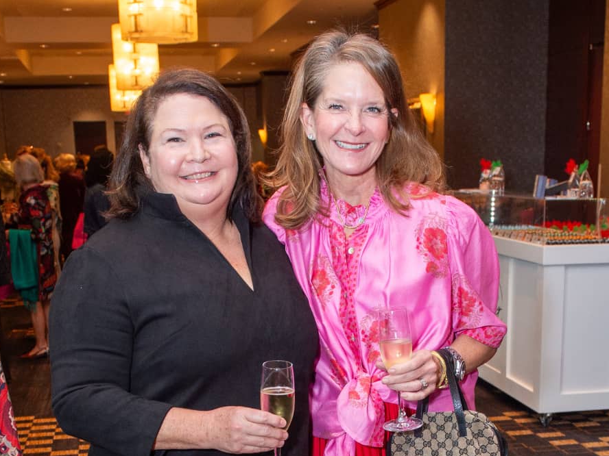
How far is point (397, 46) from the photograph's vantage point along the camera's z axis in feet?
30.6

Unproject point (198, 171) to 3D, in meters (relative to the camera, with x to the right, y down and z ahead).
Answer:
(-0.22, -0.12, 1.42)

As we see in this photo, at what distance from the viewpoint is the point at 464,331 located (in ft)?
5.69

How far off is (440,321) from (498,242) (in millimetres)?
2979

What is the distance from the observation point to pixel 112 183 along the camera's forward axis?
1496mm

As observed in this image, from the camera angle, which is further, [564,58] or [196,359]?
[564,58]

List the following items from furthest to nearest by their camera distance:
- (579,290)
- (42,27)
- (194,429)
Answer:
(42,27) → (579,290) → (194,429)

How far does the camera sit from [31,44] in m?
12.6

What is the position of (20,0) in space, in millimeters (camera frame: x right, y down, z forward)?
(-4394, -3534, 10478)

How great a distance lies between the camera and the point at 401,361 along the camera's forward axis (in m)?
1.52

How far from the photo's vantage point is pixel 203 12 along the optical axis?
39.8ft

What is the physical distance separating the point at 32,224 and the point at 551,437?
4143mm

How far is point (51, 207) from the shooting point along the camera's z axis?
5.56 meters

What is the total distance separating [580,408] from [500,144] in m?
4.89

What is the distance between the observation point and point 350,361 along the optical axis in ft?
5.40

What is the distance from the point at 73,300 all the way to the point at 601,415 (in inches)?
151

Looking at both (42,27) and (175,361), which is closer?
(175,361)

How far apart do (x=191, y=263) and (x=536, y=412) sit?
11.0 ft

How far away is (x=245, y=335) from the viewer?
138 centimetres

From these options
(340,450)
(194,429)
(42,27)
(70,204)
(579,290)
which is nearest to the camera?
(194,429)

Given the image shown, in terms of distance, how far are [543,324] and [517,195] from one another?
962 mm

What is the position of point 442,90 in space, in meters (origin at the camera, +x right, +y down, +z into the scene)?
(1.62, -1.62, 8.12)

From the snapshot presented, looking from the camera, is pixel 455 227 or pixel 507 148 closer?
pixel 455 227
